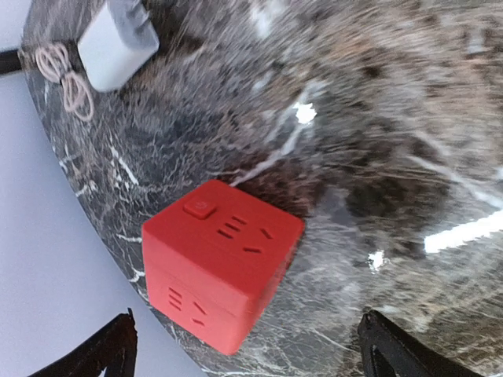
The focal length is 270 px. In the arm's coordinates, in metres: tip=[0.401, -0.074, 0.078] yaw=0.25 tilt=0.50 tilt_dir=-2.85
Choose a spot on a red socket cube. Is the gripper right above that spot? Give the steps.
Red socket cube: at (220, 263)
Where the gripper would land: (273, 297)
Offset right in the image ≈ -0.020 m
Offset up in the image ≈ 0.019 m
Image right, in the arm's axes = (cos(yaw), sin(yaw)) = (cos(0.25), sin(0.25)) = (0.969, 0.247)
Image up, in the arm's axes = (-sin(yaw), cos(yaw)) = (-0.247, 0.969)
Move = offset right · image right + offset up · image up = -0.020 · (0.969, 0.247) + 0.019 · (-0.247, 0.969) = (-0.024, 0.013) m
Target = tip + move = (0.401, -0.074) + (-0.024, 0.013) = (0.377, -0.061) m
Length of the move = √((-0.024)² + 0.013²) = 0.027 m
Lined up (within 0.02 m)? 0.027 ≥ 0.02, so no
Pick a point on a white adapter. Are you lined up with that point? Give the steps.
White adapter: at (116, 44)
Where the gripper would land: (273, 297)
Offset right in the image ≈ -0.097 m
Offset up in the image ≈ 0.109 m
Image right, in the arm's axes = (cos(yaw), sin(yaw)) = (cos(0.25), sin(0.25)) = (0.969, 0.247)
Image up, in the arm's axes = (-sin(yaw), cos(yaw)) = (-0.247, 0.969)
Move = offset right · image right + offset up · image up = -0.097 · (0.969, 0.247) + 0.109 · (-0.247, 0.969) = (-0.121, 0.082) m
Target = tip + move = (0.401, -0.074) + (-0.121, 0.082) = (0.280, 0.008) m
Length of the move = √((-0.121)² + 0.082²) = 0.146 m
Lined up (within 0.02 m)? 0.146 ≥ 0.02, so no
